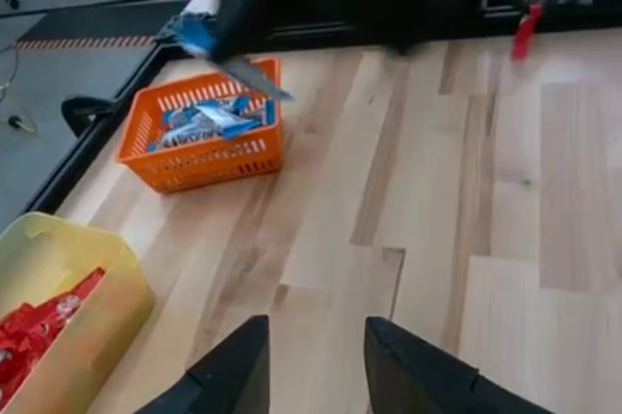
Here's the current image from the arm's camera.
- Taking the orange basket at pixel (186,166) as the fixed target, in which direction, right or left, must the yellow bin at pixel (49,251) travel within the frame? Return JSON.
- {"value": "right"}
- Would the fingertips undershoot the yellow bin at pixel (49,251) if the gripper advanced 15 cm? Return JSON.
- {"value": true}
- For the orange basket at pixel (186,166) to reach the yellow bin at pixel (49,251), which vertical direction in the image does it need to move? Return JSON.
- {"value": "down"}
